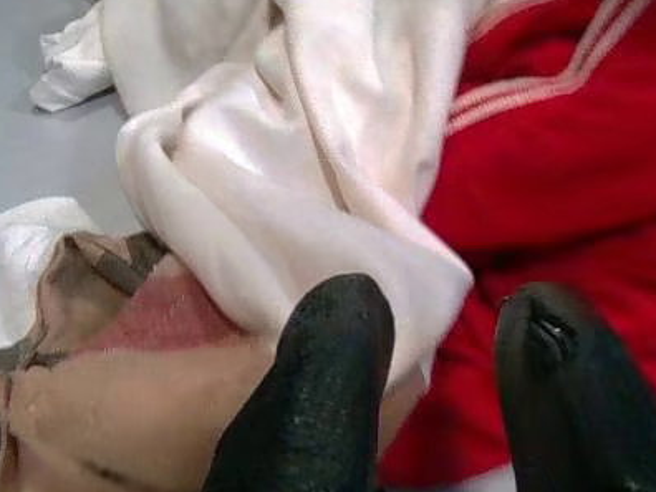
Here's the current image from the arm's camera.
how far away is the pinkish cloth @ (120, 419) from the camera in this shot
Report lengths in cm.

12.3 centimetres

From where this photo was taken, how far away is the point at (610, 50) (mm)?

186 millimetres

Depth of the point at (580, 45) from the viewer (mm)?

193 millimetres

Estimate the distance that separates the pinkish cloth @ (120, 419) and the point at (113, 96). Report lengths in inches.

10.7 inches

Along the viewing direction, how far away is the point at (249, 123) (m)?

0.194 metres

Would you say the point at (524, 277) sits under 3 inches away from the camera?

No

